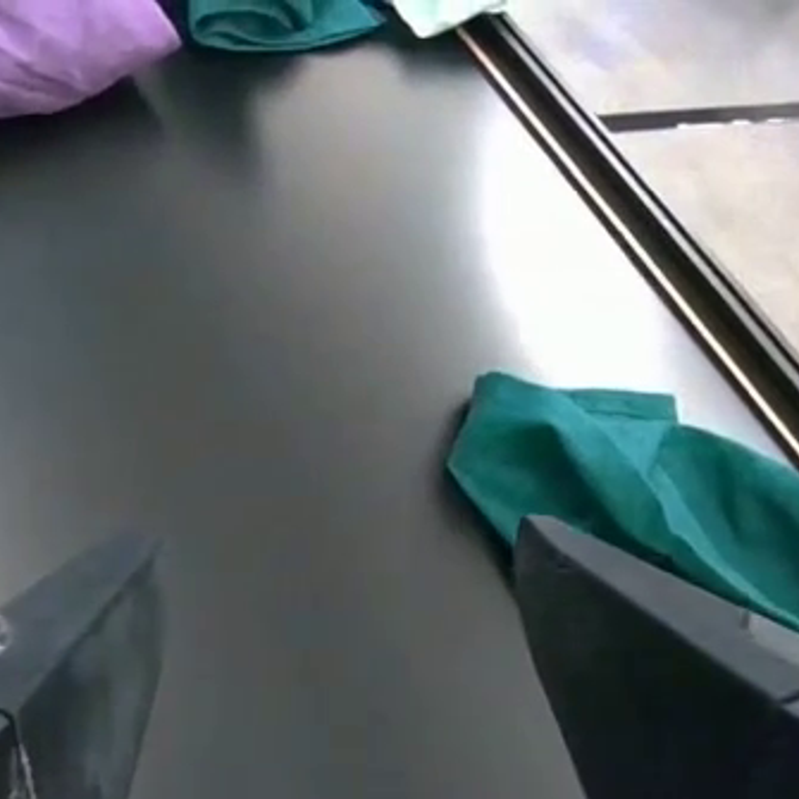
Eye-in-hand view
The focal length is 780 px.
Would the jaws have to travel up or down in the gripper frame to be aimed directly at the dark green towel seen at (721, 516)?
Move down.
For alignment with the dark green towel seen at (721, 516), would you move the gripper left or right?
Right, judging by the image.
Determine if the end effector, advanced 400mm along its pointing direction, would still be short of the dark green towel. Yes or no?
No
